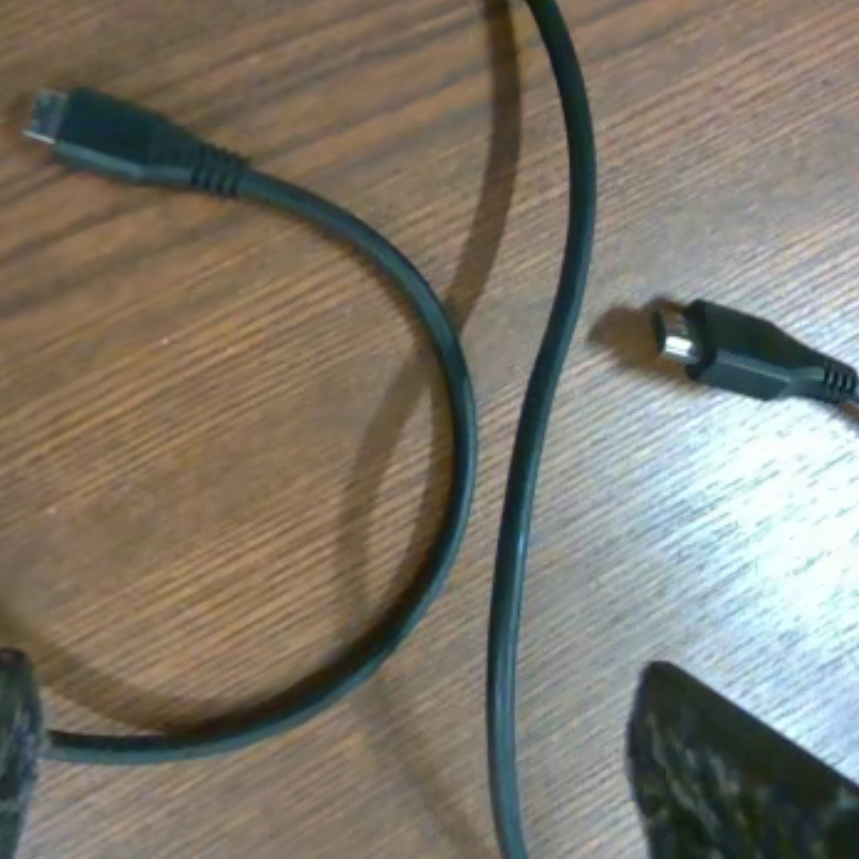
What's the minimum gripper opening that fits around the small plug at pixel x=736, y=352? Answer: Approximately 1.8 cm
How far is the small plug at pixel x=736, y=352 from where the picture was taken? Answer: Approximately 18.1 cm
